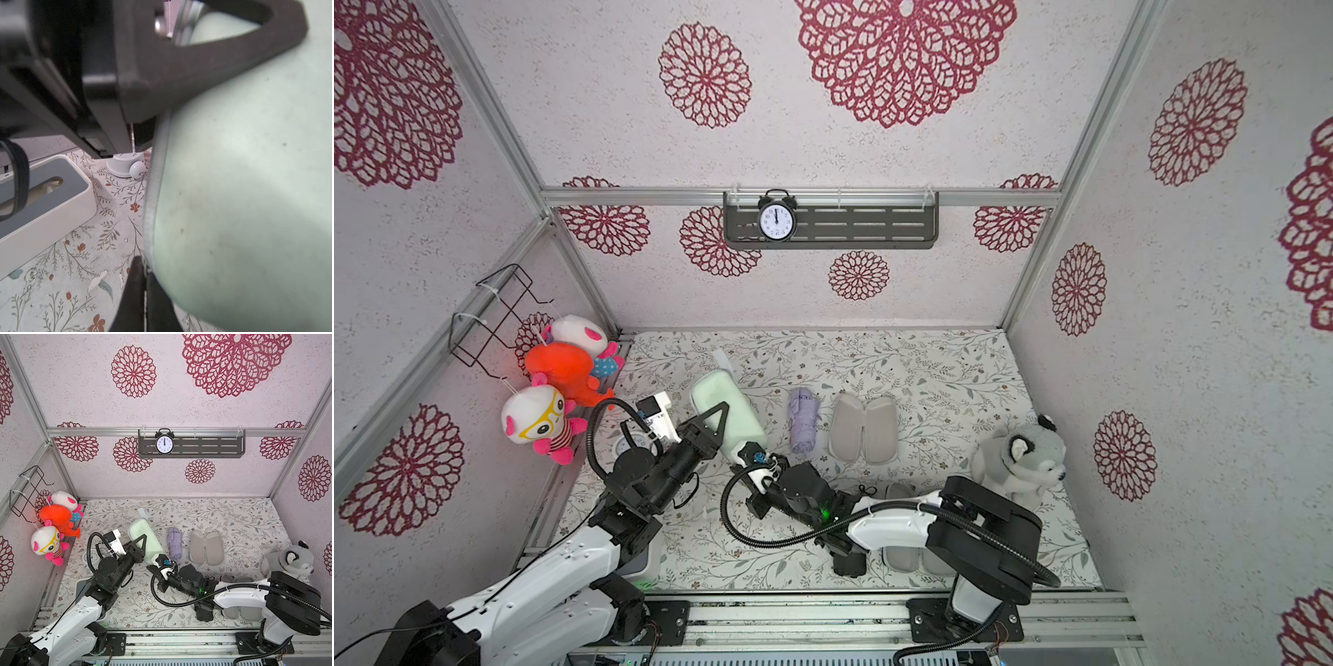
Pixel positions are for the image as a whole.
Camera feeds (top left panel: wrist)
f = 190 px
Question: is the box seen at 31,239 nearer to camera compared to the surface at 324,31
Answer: No

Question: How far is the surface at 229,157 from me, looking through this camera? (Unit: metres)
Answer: 0.064

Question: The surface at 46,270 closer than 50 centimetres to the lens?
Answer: Yes

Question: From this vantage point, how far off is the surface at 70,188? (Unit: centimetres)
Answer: 28.4

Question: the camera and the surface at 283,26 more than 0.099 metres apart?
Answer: No

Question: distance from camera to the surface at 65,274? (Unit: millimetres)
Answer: 241

